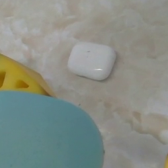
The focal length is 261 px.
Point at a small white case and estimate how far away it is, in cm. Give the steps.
Position in the image: (92, 62)
Opposite edges: (70, 54), (113, 66)
Size in pixels = √((113 - 70)² + (66 - 54)²) = 45 px
Actual size ≈ 5.7 cm
Distance from the camera = focal length × actual size / size in pixels = 261 × 5.7 / 45 = 33.1 cm
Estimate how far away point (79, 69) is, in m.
0.326
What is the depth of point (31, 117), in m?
0.099
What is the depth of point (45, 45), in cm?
39.4
